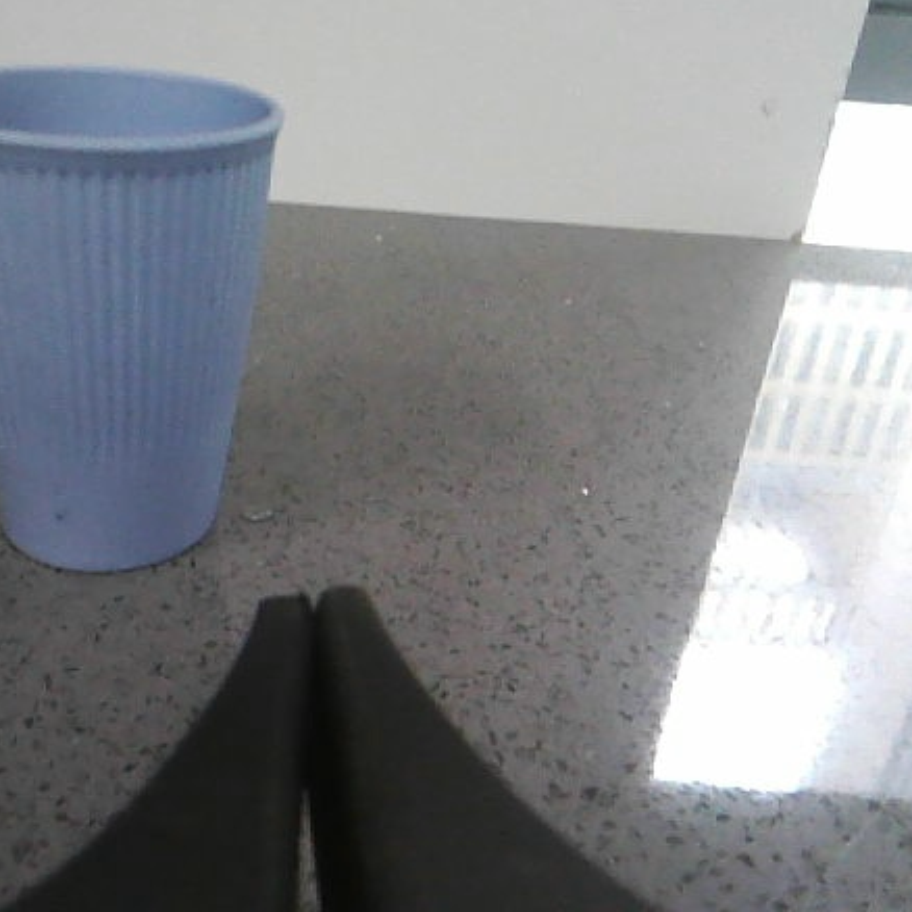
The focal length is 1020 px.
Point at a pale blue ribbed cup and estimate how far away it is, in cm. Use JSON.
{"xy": [96, 194], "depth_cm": 19.9}
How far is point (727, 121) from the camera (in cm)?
52.0
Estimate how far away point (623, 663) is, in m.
0.236
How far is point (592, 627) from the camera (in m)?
0.246
